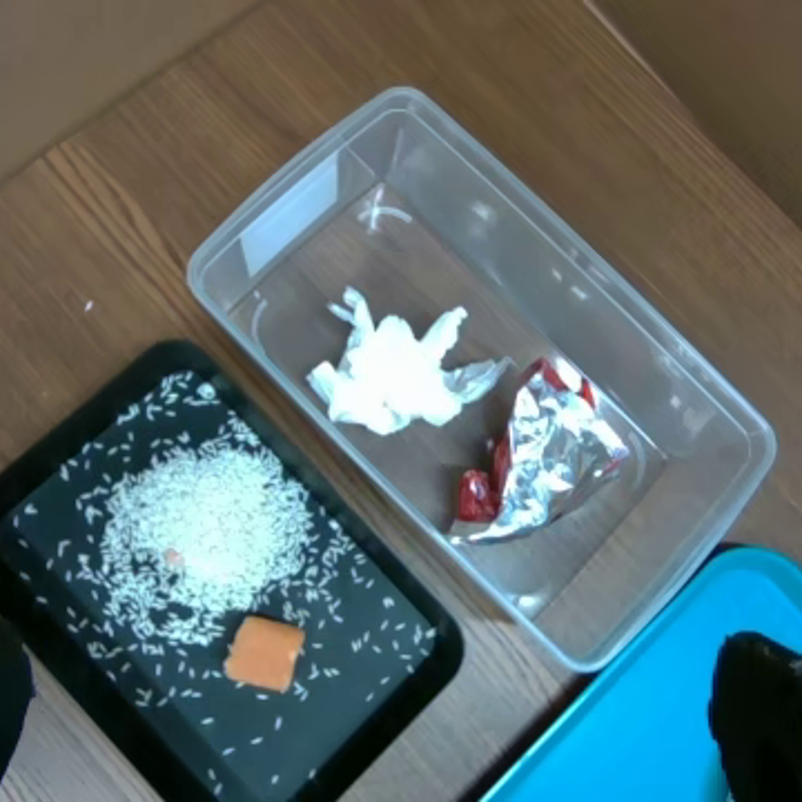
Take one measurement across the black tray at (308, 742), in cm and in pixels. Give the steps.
Actual size: about 19.8 cm
Edge pixels: (86, 710), (329, 486)
Size in the image = sqrt((329 - 86)^2 + (710 - 486)^2) = 330 px
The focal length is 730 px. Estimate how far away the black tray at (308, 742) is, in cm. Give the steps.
Distance = focal length * actual size / size in the image = 730 * 19.8 / 330 = 43.8 cm
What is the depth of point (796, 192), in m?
0.547
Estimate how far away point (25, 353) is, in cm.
47.5
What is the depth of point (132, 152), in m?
0.511
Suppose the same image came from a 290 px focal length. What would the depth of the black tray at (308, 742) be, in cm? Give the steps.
Distance = focal length * actual size / size in the image = 290 * 19.8 / 330 = 17.4 cm
